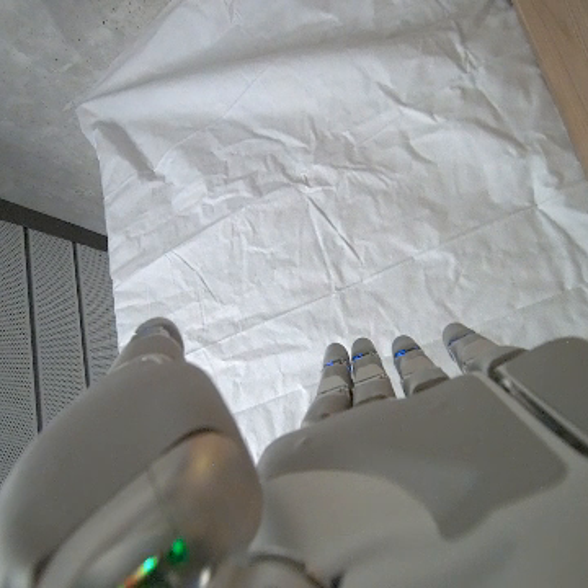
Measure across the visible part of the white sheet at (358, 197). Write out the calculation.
Physical size: about 83.3 cm
Edge pixels: (110, 251), (572, 151)
Apparent size = sqrt((572 - 110)^2 + (251 - 151)^2) = 473 px
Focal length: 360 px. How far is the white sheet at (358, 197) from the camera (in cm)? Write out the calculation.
Distance = focal length * physical size / apparent size = 360 * 83.3 / 473 = 63.4 cm
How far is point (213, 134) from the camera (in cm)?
72.5
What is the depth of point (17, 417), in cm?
120.4
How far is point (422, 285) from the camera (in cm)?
53.0
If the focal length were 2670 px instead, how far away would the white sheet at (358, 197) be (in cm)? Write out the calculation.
Distance = focal length * physical size / apparent size = 2670 * 83.3 / 473 = 470.2 cm
